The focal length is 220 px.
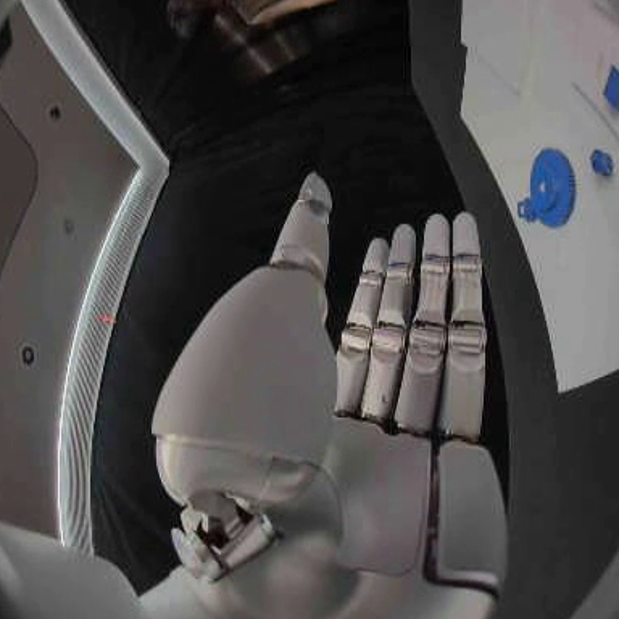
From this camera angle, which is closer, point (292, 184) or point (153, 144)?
point (292, 184)

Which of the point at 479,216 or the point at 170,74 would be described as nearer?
the point at 479,216

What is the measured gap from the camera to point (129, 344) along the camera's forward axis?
3.248 ft

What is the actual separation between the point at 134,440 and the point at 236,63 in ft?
5.61

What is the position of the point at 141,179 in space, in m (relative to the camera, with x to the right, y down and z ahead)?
(-1.292, -0.761, 1.256)

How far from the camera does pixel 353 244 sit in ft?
2.27

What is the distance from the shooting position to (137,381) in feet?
2.90

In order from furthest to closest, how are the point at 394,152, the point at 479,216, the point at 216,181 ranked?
the point at 216,181
the point at 394,152
the point at 479,216

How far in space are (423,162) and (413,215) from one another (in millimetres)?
218

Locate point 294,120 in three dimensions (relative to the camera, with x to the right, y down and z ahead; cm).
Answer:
(-8.9, -83.2, 102.5)

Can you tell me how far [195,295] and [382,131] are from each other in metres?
1.00

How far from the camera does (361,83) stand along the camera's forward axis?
91.0cm

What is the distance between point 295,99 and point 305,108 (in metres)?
0.12

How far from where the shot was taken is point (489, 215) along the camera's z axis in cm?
25.9

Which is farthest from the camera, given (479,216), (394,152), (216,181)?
(216,181)

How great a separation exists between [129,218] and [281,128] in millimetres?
1196

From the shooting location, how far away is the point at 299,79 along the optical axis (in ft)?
3.27

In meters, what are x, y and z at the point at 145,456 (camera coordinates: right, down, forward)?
(-0.730, 0.543, 0.747)

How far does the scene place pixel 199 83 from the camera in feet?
3.24

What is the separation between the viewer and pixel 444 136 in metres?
0.37

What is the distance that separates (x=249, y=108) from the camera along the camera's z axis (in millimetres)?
1158

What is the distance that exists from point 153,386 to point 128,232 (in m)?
1.00
